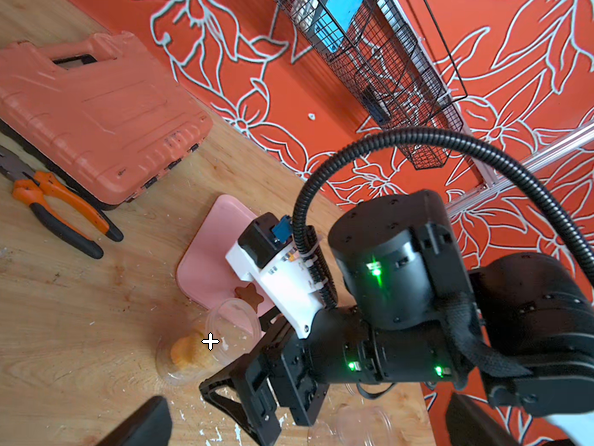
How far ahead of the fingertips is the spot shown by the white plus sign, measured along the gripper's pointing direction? Approx. 156 millimetres.
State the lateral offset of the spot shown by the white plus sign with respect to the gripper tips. Looks like 95 millimetres to the left.
